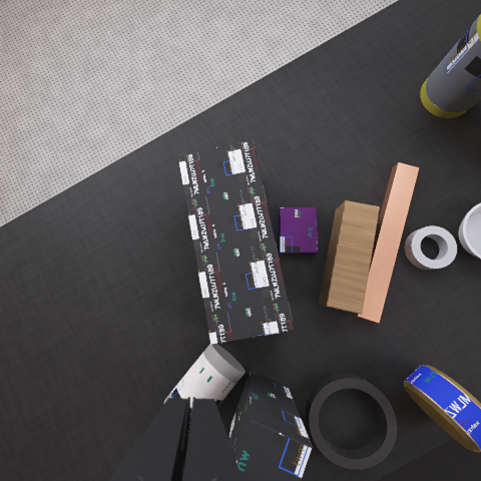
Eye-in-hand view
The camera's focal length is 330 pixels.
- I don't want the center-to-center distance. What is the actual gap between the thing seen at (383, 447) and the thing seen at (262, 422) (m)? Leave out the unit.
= 0.028
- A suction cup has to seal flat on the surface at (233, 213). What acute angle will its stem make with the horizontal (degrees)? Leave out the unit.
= 90
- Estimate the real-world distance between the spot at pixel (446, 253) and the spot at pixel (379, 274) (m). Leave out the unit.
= 0.084
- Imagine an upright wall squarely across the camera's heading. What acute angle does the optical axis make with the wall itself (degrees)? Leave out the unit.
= 9
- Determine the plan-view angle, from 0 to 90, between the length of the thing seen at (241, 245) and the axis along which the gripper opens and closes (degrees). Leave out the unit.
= 79
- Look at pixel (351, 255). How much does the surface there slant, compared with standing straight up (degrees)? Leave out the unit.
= 90
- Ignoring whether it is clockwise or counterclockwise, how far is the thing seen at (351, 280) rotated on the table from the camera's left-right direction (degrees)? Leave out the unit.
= 78
